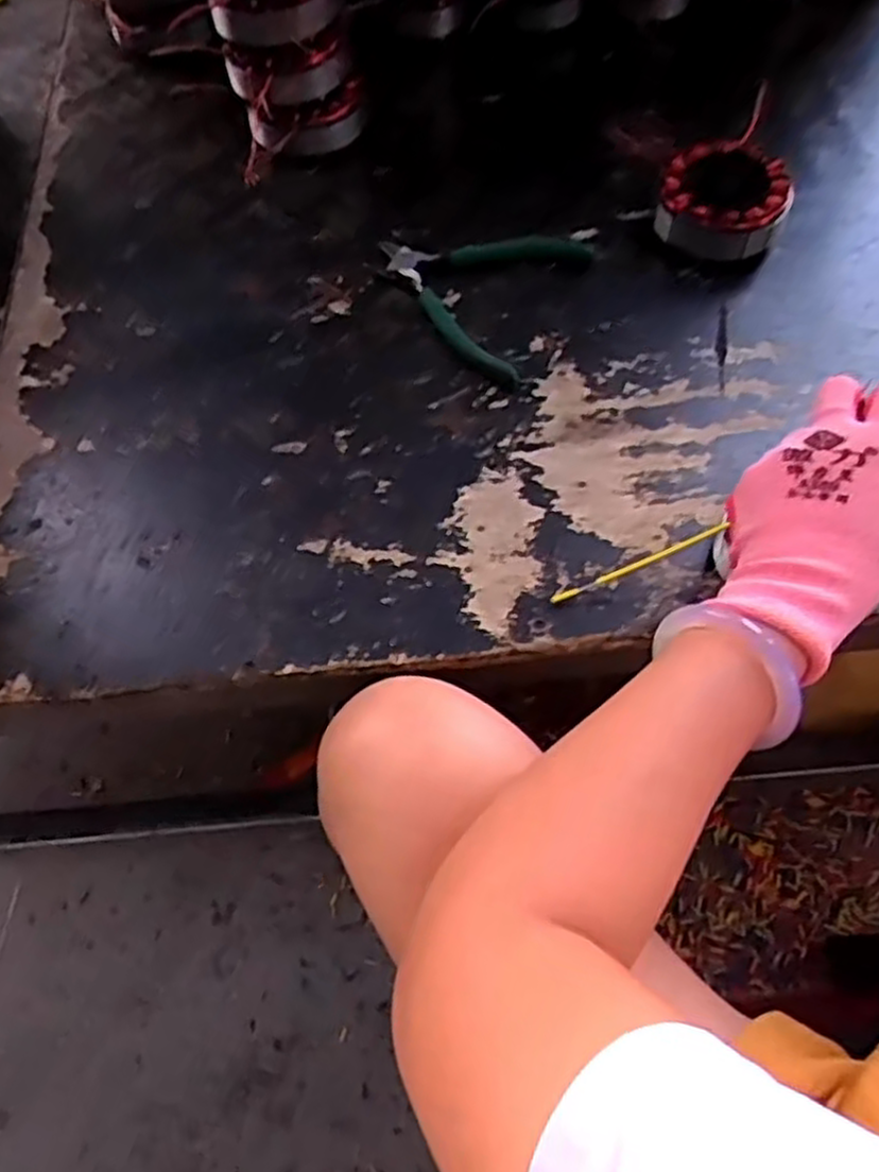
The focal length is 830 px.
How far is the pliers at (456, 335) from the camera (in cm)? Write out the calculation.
Edges: (382, 250), (595, 250)
Physical size parallel to the image plane: about 14.7 cm
Apparent size = 595 - 382 = 213 px
Distance from the camera = focal length * physical size / apparent size = 830 * 14.7 / 213 = 57.3 cm
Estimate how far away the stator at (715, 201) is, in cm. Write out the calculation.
Edges: (657, 199), (793, 199)
Physical size parallel to the image plane: about 9.4 cm
Apparent size = 793 - 657 = 136 px
Distance from the camera = focal length * physical size / apparent size = 830 * 9.4 / 136 = 57.4 cm
